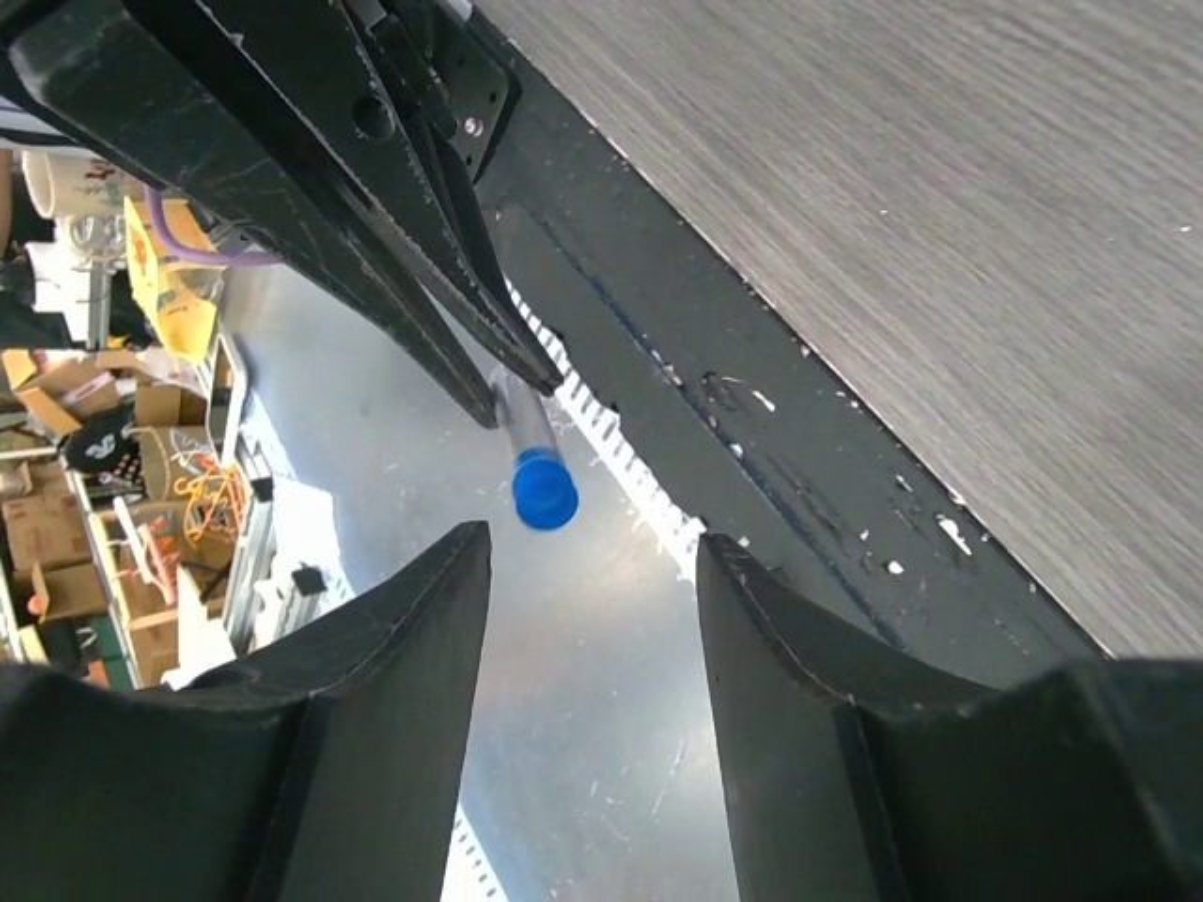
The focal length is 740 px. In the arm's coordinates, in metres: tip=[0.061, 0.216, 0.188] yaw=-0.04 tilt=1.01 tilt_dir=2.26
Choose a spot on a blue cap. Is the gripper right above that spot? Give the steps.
Blue cap: at (542, 493)
Spot straight below the gripper: (949, 440)
Gap right in the image ≈ -0.005 m
Gap up in the image ≈ 0.010 m (measured parallel to the ground, though from here the point appears below the landing spot)
Image right, in the arm's axes = (cos(yaw), sin(yaw)) = (cos(-0.04), sin(-0.04)) = (0.999, -0.040)
Image up, in the arm's axes = (-sin(yaw), cos(yaw)) = (0.040, 0.999)
Move = gap right × image right + gap up × image up = -0.005 × (0.999, -0.040) + 0.010 × (0.040, 0.999) = (-0.005, 0.010) m
New position = tip + move = (0.061, 0.216) + (-0.005, 0.010) = (0.056, 0.226) m
Length of the move = √((-0.005)² + 0.010²) = 0.011 m
Lined up (within 0.02 m)? 0.011 < 0.02, so yes
